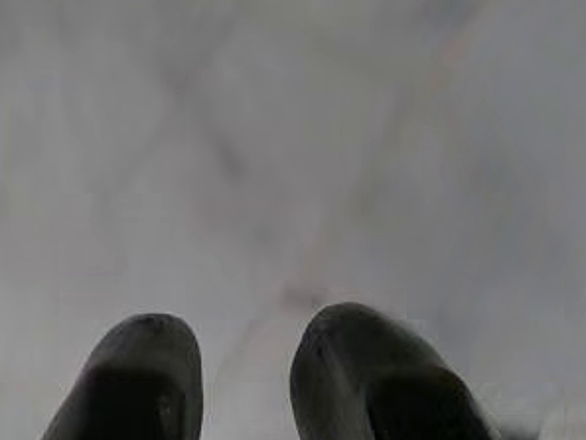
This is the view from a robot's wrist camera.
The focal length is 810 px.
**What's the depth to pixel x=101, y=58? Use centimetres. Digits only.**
69.7

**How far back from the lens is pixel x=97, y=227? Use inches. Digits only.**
26.5

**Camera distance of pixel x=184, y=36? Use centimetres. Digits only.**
68.7

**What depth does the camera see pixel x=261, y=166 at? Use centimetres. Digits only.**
67.1

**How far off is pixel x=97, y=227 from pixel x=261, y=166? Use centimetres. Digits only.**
14.9

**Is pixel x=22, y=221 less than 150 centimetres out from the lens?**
Yep.

